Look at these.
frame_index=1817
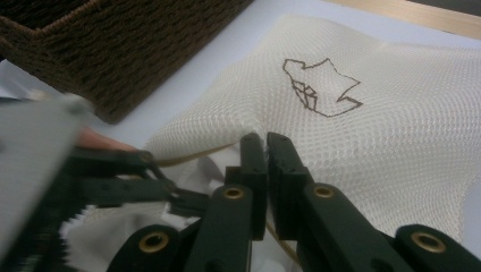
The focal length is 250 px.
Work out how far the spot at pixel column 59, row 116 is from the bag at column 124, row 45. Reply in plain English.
The straight-line distance between the spot at pixel column 59, row 116 and the bag at column 124, row 45 is 7.9 inches.
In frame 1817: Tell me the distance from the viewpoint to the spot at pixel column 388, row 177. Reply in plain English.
The distance between the lens and the spot at pixel column 388, row 177 is 5.5 inches.
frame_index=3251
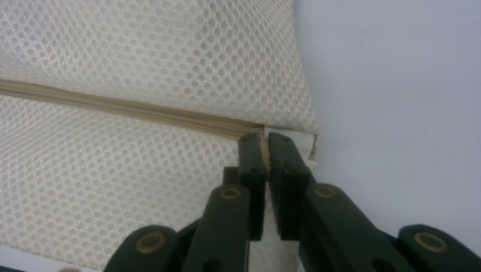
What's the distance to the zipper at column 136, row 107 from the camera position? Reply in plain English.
The zipper at column 136, row 107 has a depth from the camera of 4.6 inches.
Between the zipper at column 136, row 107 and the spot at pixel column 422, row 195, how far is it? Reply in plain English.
A string stretched from the spot at pixel column 422, row 195 to the zipper at column 136, row 107 would measure 6.1 inches.
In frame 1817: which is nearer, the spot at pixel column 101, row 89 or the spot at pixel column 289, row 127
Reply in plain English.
Between the spot at pixel column 101, row 89 and the spot at pixel column 289, row 127, the one closer to the camera is the spot at pixel column 289, row 127.
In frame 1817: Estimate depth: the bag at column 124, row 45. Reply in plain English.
The camera sees the bag at column 124, row 45 at a depth of 9.8 inches.
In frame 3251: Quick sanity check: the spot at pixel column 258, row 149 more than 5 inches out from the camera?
no
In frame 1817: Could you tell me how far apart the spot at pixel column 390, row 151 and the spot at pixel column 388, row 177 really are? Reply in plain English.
A straight line from the spot at pixel column 390, row 151 to the spot at pixel column 388, row 177 would be 0.7 inches long.
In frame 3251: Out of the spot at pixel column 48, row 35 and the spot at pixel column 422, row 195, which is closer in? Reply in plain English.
In the depth comparison of the spot at pixel column 48, row 35 and the spot at pixel column 422, row 195, the closer one is the spot at pixel column 48, row 35.
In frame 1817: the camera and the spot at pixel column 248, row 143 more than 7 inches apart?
no
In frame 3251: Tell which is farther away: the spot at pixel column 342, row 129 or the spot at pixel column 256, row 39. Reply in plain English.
Of the spot at pixel column 342, row 129 and the spot at pixel column 256, row 39, the camera is farther from the spot at pixel column 342, row 129.
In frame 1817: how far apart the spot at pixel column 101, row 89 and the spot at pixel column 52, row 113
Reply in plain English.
The vector from the spot at pixel column 101, row 89 to the spot at pixel column 52, row 113 has a length of 7.7 inches.
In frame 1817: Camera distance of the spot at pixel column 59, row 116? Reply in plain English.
The distance between the lens and the spot at pixel column 59, row 116 is 3.0 inches.
